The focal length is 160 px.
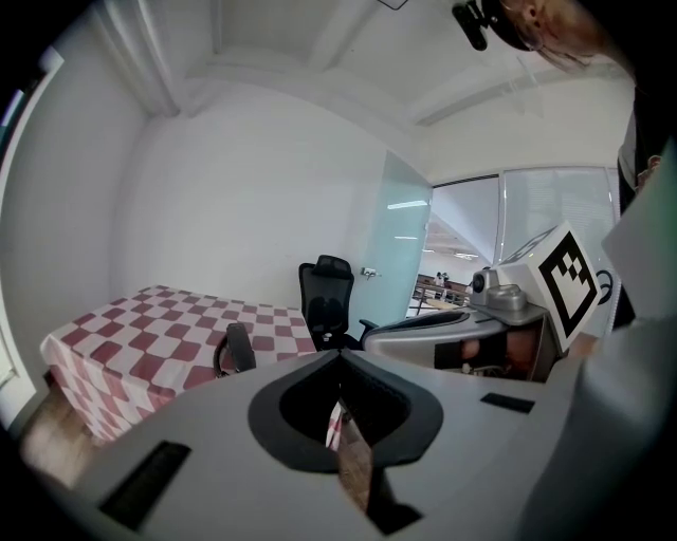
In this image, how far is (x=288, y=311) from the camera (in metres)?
0.767

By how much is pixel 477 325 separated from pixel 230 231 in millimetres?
1418

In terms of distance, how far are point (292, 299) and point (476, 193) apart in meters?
2.591

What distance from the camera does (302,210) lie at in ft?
4.299

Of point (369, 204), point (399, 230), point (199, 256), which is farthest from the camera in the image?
point (399, 230)

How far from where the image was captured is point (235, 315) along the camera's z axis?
0.573 m

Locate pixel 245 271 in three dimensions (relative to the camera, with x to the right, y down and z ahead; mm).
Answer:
(-743, -3, 1188)

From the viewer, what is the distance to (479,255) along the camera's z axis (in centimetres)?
288.5

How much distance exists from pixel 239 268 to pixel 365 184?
1409mm

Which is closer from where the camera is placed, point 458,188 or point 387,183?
point 387,183

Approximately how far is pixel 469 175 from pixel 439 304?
1.845 metres

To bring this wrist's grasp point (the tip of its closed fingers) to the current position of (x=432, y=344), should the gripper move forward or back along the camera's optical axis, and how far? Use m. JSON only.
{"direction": "back", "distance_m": 0.020}

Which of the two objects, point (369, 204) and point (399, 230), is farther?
point (399, 230)

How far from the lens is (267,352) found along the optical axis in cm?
42.0

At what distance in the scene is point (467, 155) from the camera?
4.518 ft

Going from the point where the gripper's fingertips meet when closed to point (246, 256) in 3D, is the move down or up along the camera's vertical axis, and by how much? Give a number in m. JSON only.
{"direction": "up", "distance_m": 0.176}

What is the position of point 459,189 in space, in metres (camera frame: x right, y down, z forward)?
(1.664, -1.123, 1.732)

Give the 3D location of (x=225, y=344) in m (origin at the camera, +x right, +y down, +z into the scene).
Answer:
(-0.323, 0.213, 0.382)

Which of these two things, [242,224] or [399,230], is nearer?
[242,224]

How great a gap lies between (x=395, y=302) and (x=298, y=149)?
1.884 metres

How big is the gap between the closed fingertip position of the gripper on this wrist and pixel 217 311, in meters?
0.677

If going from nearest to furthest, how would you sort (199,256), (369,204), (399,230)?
(199,256), (369,204), (399,230)

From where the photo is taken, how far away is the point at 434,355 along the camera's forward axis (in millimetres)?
89

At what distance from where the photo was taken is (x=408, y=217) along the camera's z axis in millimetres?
1744

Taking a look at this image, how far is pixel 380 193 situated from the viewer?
60.70 inches

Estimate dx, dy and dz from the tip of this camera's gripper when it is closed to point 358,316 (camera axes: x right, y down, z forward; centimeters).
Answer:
(20.2, 41.7, 150.9)

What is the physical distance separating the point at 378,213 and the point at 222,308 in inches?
60.27
